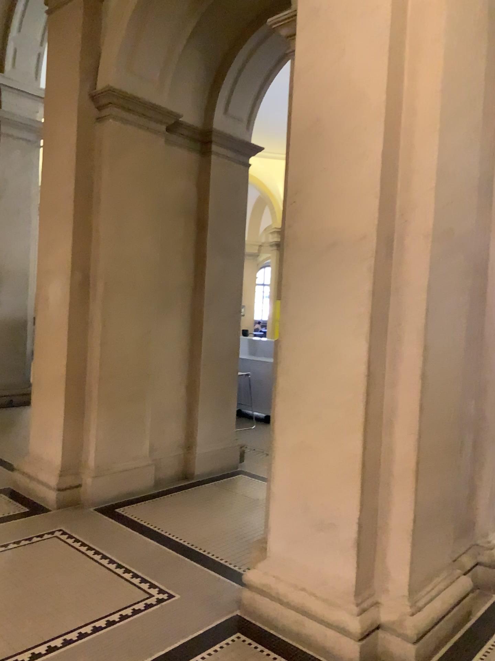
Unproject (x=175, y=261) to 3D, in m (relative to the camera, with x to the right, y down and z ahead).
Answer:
(-0.64, -0.56, 4.96)

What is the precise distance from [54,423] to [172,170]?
7.74 ft

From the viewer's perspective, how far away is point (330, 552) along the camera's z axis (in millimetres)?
2639

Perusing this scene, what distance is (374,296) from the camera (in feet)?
8.41

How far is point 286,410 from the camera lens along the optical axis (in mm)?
2842

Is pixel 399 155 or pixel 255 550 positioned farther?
pixel 255 550

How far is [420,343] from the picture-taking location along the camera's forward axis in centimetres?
256

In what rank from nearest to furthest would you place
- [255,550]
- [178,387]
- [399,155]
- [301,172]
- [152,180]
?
1. [399,155]
2. [301,172]
3. [255,550]
4. [152,180]
5. [178,387]

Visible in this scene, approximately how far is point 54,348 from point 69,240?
0.86 meters

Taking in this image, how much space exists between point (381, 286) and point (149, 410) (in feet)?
9.02

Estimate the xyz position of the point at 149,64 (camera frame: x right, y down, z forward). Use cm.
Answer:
(-77, -206, 440)

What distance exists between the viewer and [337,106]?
2.66 m

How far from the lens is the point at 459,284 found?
2838 millimetres

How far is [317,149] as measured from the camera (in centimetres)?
275

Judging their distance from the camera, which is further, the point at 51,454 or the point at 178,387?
the point at 178,387

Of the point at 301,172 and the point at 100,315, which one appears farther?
the point at 100,315

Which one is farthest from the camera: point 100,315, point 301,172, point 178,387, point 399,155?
point 178,387

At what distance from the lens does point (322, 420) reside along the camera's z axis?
2.69m

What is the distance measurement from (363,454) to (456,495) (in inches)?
36.7

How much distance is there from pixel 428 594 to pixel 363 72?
2.53 metres

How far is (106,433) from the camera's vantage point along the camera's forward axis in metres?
4.39

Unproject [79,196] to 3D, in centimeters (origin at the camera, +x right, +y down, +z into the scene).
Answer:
(-132, -100, 436)

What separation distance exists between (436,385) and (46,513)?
298 cm
